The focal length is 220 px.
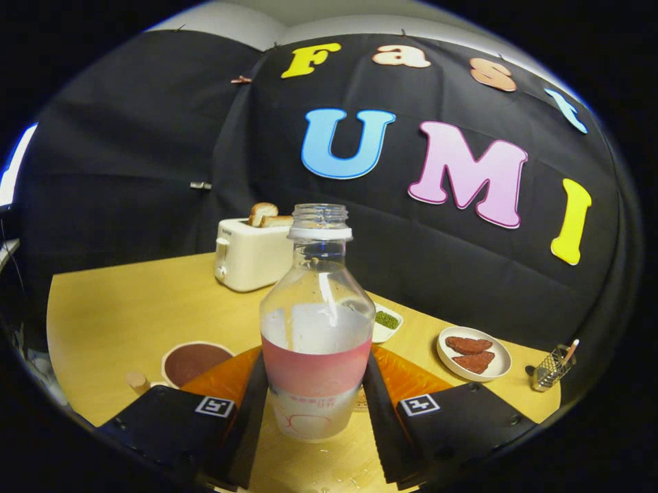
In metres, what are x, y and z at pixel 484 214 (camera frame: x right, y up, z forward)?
(0.427, 0.105, 0.503)

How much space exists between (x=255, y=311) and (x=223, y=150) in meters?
0.939

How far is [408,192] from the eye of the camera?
599mm

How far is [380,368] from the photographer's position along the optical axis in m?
0.105

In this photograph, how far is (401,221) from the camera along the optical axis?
61.7 cm

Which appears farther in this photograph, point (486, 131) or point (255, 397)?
point (486, 131)

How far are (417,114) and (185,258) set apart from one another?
2.867ft

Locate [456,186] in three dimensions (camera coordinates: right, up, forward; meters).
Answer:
(0.354, 0.194, 0.533)

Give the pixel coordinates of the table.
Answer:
[114, 308]

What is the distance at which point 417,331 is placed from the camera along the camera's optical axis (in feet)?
1.335

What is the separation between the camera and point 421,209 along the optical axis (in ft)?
1.927

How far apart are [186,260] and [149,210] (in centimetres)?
50.1

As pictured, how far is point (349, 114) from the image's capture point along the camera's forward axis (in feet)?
2.133

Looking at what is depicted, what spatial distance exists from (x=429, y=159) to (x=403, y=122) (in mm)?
170

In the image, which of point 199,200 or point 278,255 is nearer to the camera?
point 278,255

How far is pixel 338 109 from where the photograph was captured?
667 mm

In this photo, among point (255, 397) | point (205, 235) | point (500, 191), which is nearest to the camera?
point (255, 397)

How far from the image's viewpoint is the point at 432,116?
529 mm
